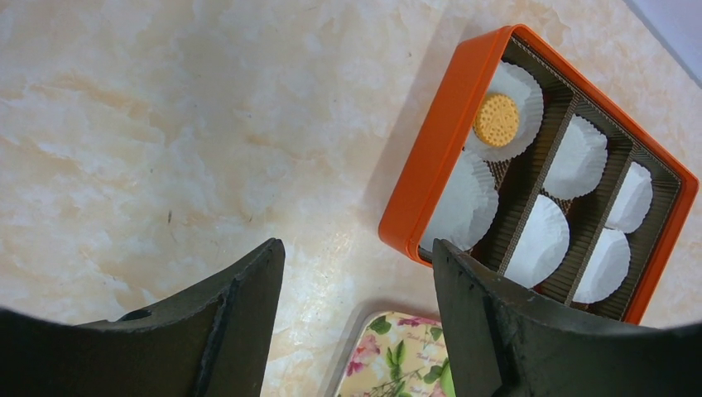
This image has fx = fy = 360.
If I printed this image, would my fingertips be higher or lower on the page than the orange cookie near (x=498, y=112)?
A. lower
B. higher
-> A.
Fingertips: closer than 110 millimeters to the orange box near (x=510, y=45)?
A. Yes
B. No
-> B.
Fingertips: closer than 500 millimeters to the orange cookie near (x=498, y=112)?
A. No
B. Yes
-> B.
